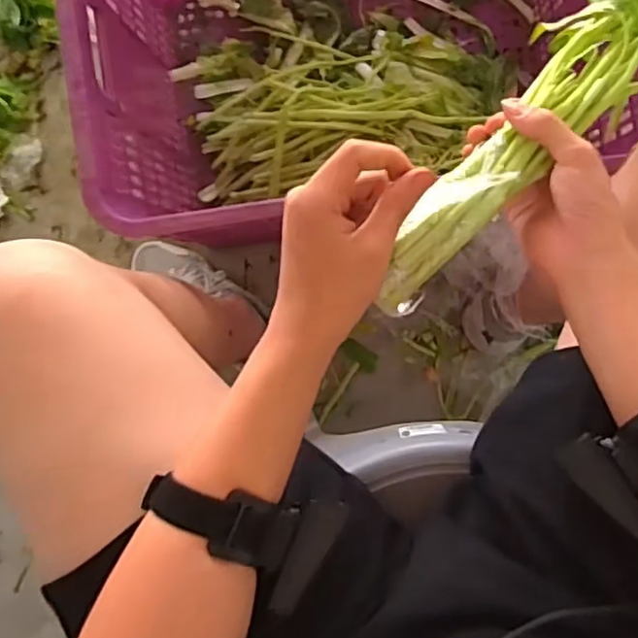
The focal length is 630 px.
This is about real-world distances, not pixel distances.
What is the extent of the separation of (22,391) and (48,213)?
0.664m

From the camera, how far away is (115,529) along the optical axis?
1.481 ft

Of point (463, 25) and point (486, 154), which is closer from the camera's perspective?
point (486, 154)

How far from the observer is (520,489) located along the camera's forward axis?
0.476 metres

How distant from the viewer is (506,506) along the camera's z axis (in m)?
0.479

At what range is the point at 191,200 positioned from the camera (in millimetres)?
974

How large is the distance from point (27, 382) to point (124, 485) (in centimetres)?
9.1

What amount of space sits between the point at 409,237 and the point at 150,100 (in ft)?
1.823

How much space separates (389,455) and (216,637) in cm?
20.8

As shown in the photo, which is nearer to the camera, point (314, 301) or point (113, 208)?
point (314, 301)

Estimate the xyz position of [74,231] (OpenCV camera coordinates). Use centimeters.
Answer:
(-37.1, -14.2, 103.9)

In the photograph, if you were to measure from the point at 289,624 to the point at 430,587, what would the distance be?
0.100 metres

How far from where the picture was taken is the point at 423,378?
1004mm

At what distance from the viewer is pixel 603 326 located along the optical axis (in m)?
0.401

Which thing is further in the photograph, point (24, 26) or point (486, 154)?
point (24, 26)

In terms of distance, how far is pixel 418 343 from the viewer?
100.2 centimetres

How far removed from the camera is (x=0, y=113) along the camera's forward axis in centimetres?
101.4

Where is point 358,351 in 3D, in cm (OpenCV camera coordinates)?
(6.6, 4.6, 101.0)

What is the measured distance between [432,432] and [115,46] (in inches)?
21.69

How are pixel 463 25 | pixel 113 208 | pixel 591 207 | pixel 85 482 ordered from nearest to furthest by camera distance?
pixel 591 207
pixel 85 482
pixel 113 208
pixel 463 25

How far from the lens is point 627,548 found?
0.419m

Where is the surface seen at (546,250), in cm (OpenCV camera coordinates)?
(16.0, -4.9, 42.7)

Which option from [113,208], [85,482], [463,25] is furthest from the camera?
[463,25]
